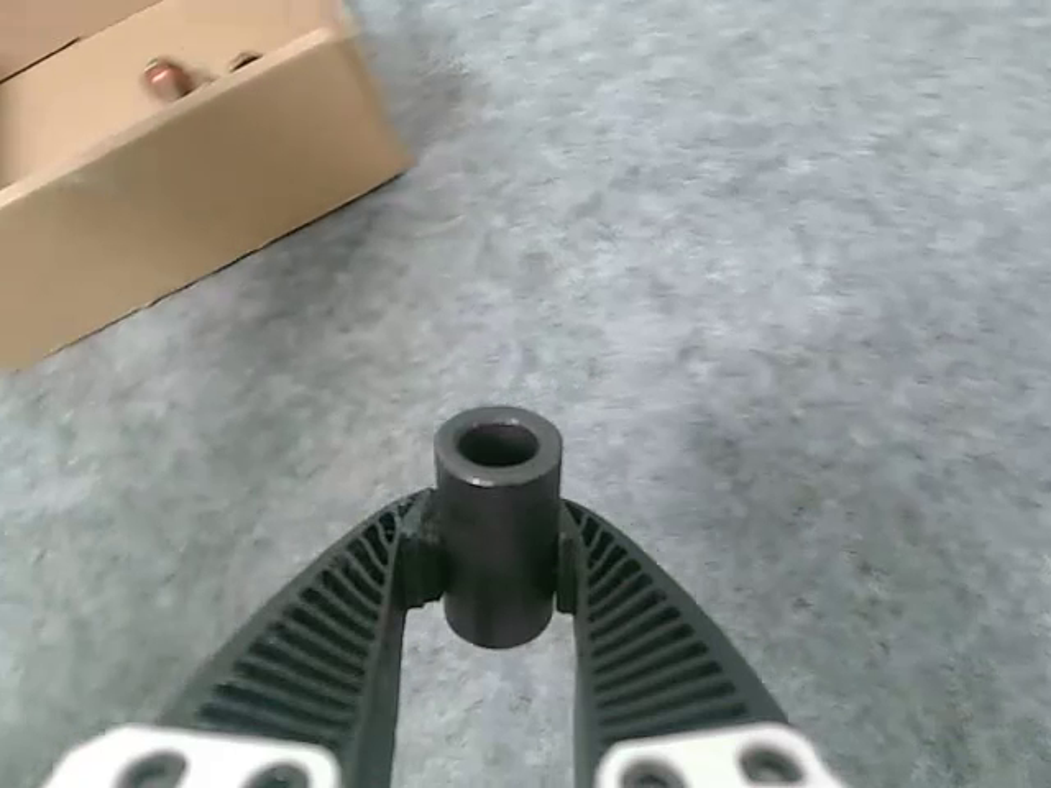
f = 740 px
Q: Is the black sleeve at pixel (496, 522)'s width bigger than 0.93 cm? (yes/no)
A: Yes
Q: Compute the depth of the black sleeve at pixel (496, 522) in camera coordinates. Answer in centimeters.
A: Looks like 11.1 cm.
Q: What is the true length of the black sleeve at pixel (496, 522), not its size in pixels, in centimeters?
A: About 4.2 cm.
